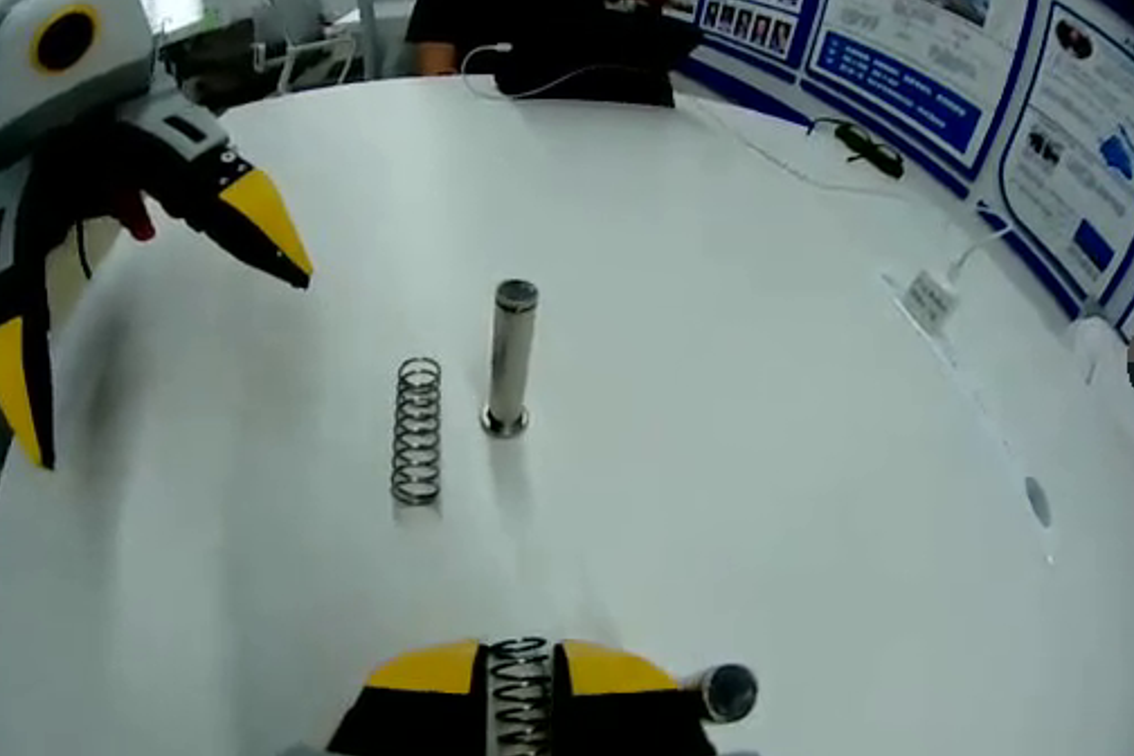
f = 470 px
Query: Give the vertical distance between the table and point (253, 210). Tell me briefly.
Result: Measured up from the table, point (253, 210) is at 6.7 centimeters.
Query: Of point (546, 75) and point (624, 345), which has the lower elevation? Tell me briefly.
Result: The one that's lower is point (624, 345).
